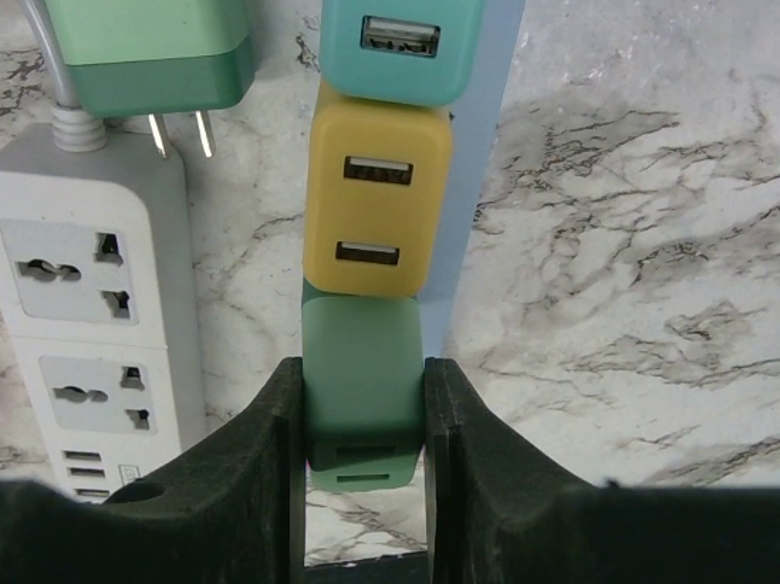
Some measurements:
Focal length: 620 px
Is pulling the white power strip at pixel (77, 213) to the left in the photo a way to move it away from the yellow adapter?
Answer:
yes
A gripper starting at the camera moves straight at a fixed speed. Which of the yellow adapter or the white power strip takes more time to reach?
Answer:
the white power strip
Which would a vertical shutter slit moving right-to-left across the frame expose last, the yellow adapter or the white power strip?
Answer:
the white power strip
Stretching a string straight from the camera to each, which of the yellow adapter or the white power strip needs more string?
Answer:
the white power strip
